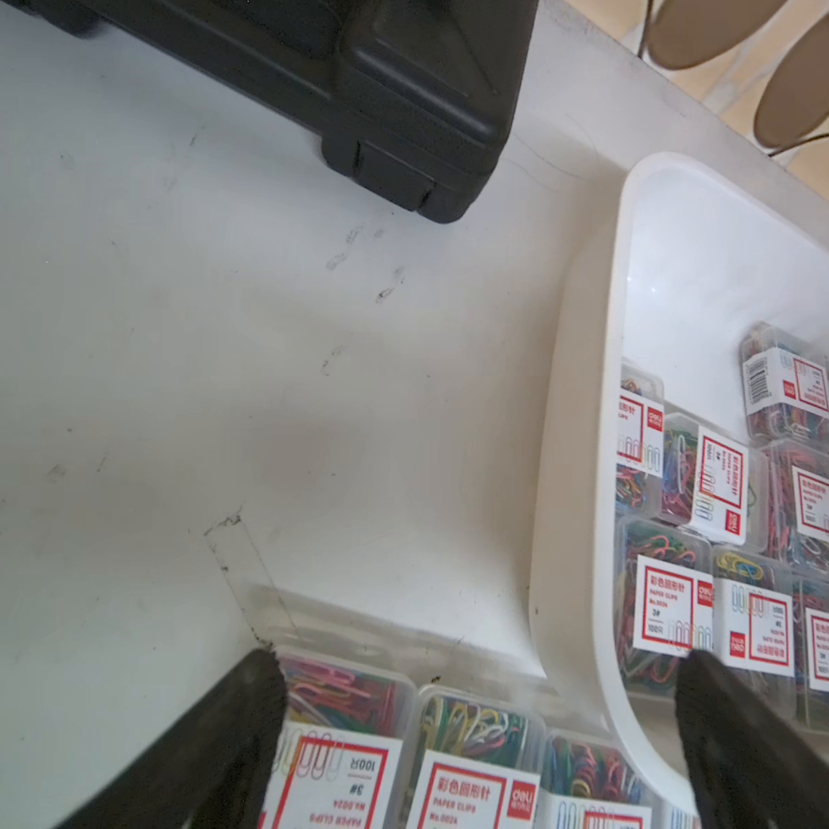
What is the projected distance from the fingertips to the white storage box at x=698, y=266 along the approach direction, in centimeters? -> Roughly 21.5 cm
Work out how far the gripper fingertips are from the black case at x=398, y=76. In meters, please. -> Roughly 0.188 m
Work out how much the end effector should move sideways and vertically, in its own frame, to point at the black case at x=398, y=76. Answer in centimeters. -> 3.1 cm left; 11.5 cm up
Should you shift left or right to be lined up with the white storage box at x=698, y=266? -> Right
